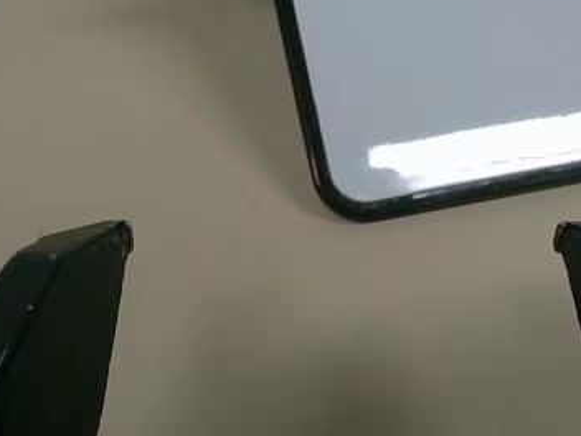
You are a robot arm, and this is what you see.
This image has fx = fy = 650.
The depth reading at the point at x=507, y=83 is 17cm.
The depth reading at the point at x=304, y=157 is 19cm.
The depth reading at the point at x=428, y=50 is 17cm.
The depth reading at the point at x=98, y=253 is 9cm.
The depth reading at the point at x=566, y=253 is 10cm.
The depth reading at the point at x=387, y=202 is 16cm.
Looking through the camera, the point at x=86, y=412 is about 8cm away.
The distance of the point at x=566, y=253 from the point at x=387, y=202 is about 6cm.
